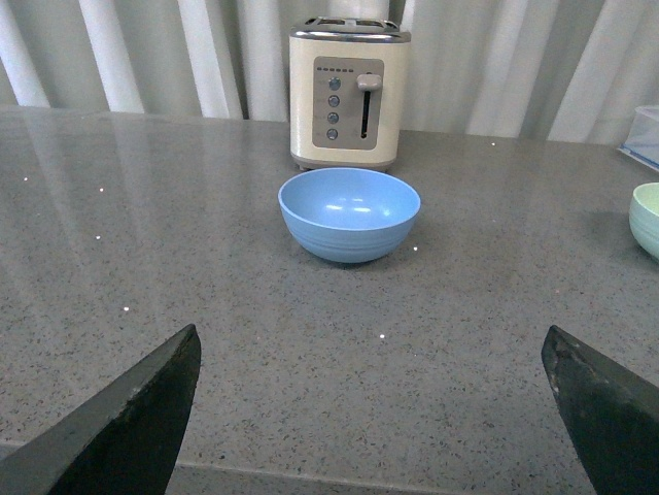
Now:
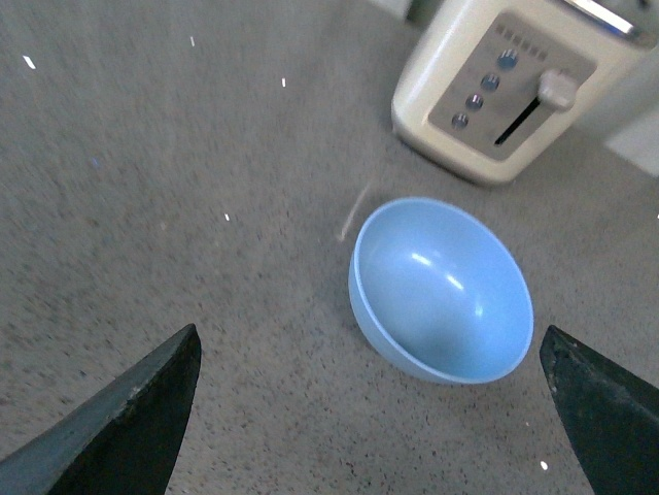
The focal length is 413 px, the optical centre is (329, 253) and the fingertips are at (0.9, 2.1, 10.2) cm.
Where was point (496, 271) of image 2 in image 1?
[389, 188]
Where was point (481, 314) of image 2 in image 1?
[391, 215]
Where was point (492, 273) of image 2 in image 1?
[387, 191]
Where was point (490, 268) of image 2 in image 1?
[385, 191]
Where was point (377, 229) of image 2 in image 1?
[293, 192]
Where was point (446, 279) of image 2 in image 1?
[360, 211]
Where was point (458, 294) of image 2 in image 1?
[372, 215]
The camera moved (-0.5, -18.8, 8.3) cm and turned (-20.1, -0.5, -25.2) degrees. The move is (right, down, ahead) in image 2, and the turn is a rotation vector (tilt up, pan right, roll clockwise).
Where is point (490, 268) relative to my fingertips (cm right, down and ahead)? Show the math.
In image 1: (385, 191)
Lens distortion: small
With the camera's turn undone = (385, 191) rotated by (20.1, 0.5, 25.2) degrees = (452, 69)
Shift in y = 69 - 268 = -199 px
Pixels from centre = 69 - 253 = -184 px
Depth = (focal length * move down - pixels from centre * move ahead) / shift = (413 * (-18.8) - (-184) * 8.3) / (-199) = (-7764.4 - (-1527.2)) / (-199) = -6237.2 / (-199) = 31.3 cm
Right of the camera = (x - centre x) * depth / focal length = (490 - 329) * 31.3 / 413 = 12.2 cm
Down from the camera = (y - centre y) * depth / focal length = (268 - 253) * 31.3 / 413 = 1.1 cm
Offset = (right, down, depth) - fingertips = (12.2, 1.1, 31.3) - (0.9, 2.1, 10.2) = (11.3, -1.0, 21.1) cm
Between the fingers? no
